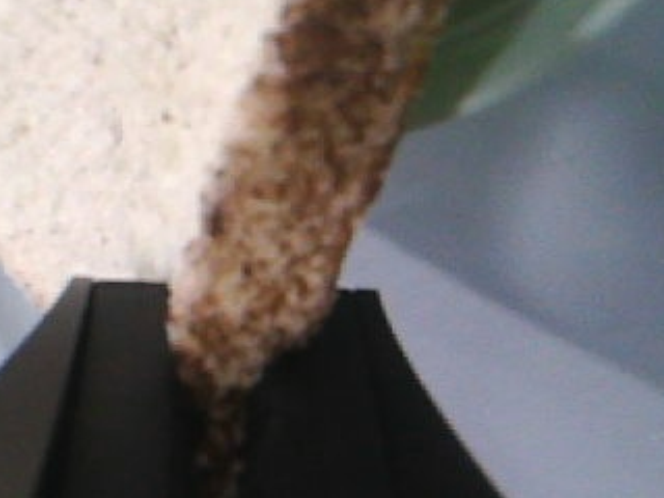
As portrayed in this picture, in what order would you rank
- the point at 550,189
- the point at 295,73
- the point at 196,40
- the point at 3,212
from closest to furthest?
the point at 295,73 → the point at 196,40 → the point at 550,189 → the point at 3,212

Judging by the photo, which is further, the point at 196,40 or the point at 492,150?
the point at 492,150

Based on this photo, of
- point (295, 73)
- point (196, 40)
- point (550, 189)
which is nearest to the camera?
point (295, 73)

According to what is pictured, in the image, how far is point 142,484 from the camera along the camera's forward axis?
8.4cm

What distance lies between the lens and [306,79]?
8.4 cm

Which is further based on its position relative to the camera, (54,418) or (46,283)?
(46,283)

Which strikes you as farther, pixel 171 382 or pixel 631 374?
pixel 631 374

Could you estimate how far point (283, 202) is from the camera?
0.292 ft

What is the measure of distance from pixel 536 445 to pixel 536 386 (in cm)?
1.0

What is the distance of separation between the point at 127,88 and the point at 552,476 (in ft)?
0.286

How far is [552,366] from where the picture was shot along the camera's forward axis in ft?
0.505

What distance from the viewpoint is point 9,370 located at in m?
0.092

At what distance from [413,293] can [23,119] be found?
0.068 meters

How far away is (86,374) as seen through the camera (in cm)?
9.6

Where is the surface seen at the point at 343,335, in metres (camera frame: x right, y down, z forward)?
(0.001, 0.008, 0.103)

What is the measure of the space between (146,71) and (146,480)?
5.9cm

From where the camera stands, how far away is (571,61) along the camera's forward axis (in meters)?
0.129

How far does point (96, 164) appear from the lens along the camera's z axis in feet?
0.458

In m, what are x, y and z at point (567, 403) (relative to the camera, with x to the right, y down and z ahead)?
(0.033, 0.022, 0.155)

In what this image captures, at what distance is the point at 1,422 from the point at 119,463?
0.010m

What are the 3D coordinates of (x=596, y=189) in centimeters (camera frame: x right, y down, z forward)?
(3.4, -0.8, 13.5)

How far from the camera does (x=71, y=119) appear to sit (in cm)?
14.2

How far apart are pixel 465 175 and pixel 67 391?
77mm
